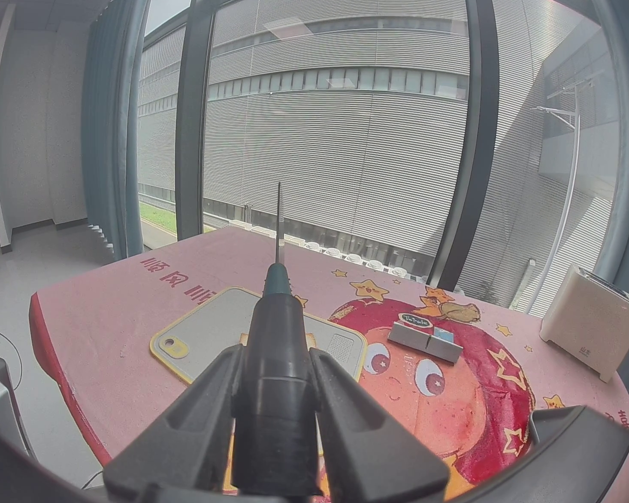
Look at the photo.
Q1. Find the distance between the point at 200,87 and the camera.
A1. 1.030 meters.

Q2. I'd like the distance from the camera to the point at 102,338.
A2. 0.214 meters.

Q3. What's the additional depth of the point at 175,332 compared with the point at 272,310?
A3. 0.183 meters.

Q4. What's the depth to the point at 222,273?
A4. 0.437 meters.

